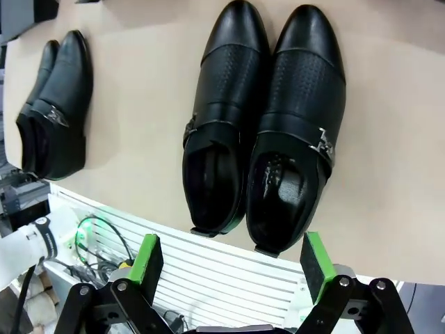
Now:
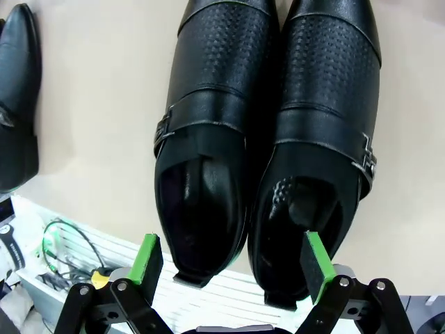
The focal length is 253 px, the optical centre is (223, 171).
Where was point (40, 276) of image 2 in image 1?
[68, 269]
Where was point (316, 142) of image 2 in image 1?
[284, 132]
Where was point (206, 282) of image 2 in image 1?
[214, 236]
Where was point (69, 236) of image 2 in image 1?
[101, 231]
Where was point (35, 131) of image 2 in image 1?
[85, 132]
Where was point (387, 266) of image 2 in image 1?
[369, 248]
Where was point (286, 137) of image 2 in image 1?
[266, 129]
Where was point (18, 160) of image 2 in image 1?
[69, 154]
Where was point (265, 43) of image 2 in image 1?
[257, 71]
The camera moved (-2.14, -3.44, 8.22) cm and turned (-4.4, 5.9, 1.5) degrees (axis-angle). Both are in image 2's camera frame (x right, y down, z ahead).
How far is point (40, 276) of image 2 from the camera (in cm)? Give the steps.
Same point in image 1: (68, 269)
Lens distortion: too large to triangulate
Depth: about 63.9 cm
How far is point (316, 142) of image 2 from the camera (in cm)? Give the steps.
Same point in image 1: (284, 132)
Lens distortion: too large to triangulate
Depth: about 12.8 cm
